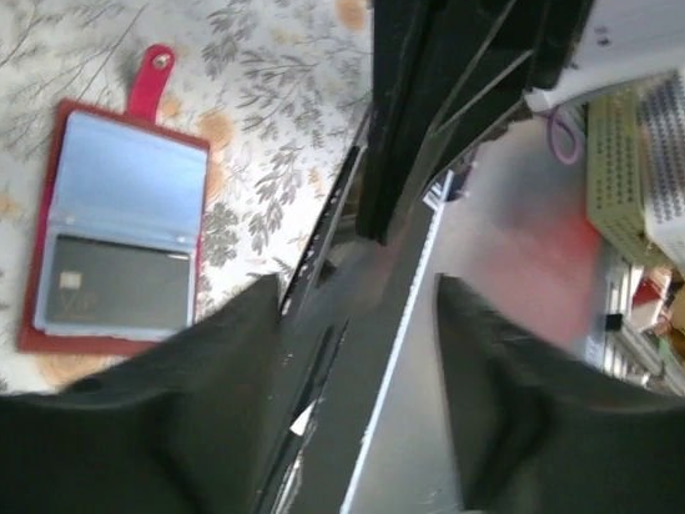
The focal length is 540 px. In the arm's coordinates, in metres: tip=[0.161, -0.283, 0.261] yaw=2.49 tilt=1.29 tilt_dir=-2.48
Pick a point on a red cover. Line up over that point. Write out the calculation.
Red cover: at (35, 339)
Where the gripper would land: (96, 345)
Error right in the picture ≈ -0.032 m
Error up in the picture ≈ 0.001 m
Picture right, in the arm's axes = (cos(yaw), sin(yaw)) = (cos(2.49), sin(2.49)) = (-0.795, 0.606)
Picture up, in the arm's axes = (-sin(yaw), cos(yaw)) = (-0.606, -0.795)
Move = error right · picture right + error up · picture up = -0.032 · (-0.795, 0.606) + 0.001 · (-0.606, -0.795) = (0.025, -0.020) m
Goal = tip + move = (0.161, -0.283) + (0.025, -0.020) = (0.186, -0.303) m
Distance to move = √(0.025² + (-0.020)²) = 0.032 m
Lined up before the move (within 0.02 m)? 0.032 ≥ 0.02, so no
